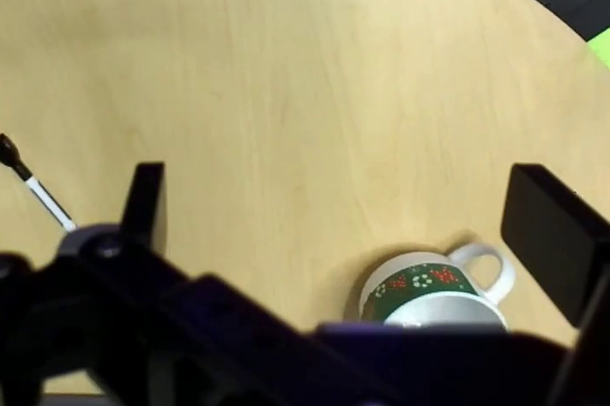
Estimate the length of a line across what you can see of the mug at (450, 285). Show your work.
Actual size ~ 15.1 cm
Opposite edges: (365, 283), (512, 287)
Apparent size = sqrt((512 - 365)**2 + (287 - 283)**2) = 147 px
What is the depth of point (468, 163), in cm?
58.7
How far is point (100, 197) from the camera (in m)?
0.59
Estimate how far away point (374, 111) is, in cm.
56.6
